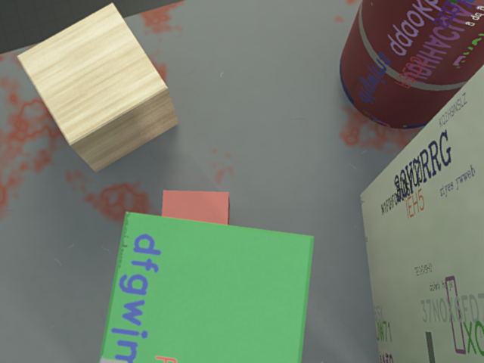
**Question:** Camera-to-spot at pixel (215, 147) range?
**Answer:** 318 mm

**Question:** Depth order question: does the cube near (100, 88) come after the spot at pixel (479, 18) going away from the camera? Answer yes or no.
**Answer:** yes

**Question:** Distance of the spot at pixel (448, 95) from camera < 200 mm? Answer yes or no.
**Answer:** no

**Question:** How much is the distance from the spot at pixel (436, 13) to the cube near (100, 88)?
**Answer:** 148 mm

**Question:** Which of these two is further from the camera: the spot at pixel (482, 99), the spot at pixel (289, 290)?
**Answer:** the spot at pixel (482, 99)

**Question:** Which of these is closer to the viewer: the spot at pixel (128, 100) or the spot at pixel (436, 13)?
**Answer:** the spot at pixel (436, 13)

